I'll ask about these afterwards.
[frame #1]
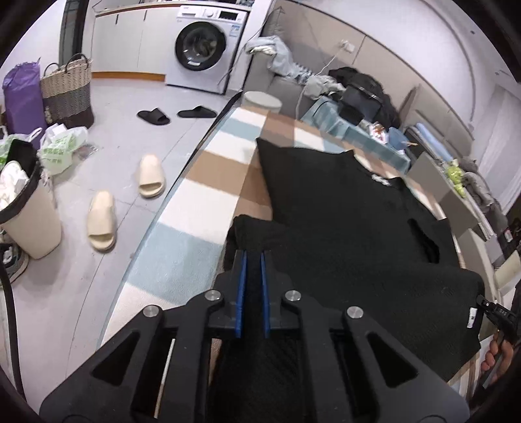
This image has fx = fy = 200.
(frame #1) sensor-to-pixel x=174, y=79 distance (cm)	182
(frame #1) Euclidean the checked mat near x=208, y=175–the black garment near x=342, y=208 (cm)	20
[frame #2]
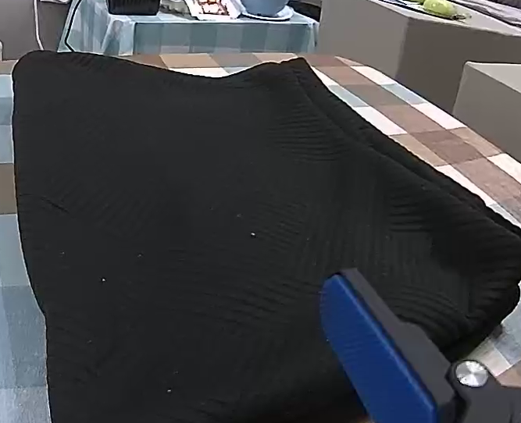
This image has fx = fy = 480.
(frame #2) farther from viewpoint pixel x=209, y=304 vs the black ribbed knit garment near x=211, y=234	black ribbed knit garment near x=211, y=234
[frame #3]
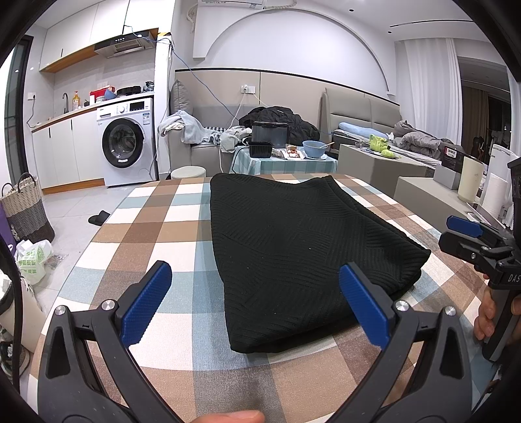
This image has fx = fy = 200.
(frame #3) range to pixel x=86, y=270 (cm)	22
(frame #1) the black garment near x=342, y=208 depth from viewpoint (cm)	28
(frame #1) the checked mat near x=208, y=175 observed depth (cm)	27
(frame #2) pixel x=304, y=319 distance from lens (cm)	25
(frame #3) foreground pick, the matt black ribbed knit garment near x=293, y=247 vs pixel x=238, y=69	matt black ribbed knit garment near x=293, y=247
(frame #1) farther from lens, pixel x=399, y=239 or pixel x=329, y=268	pixel x=399, y=239
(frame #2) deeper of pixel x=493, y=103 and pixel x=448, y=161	pixel x=493, y=103
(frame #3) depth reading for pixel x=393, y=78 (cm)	301
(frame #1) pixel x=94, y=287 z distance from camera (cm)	54
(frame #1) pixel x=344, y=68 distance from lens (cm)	182
